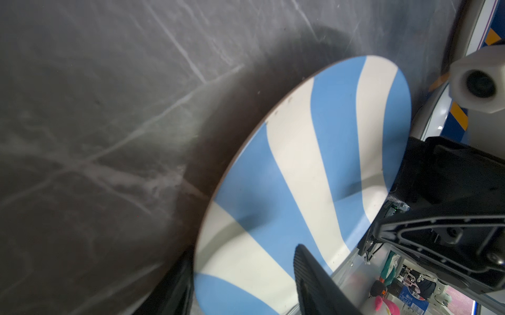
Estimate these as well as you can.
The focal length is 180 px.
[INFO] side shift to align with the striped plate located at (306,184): 3.8 cm right
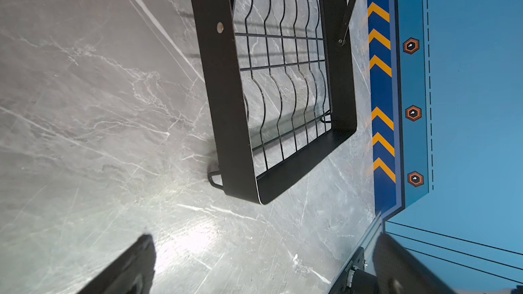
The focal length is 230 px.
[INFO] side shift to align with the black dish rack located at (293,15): 4.4 cm right
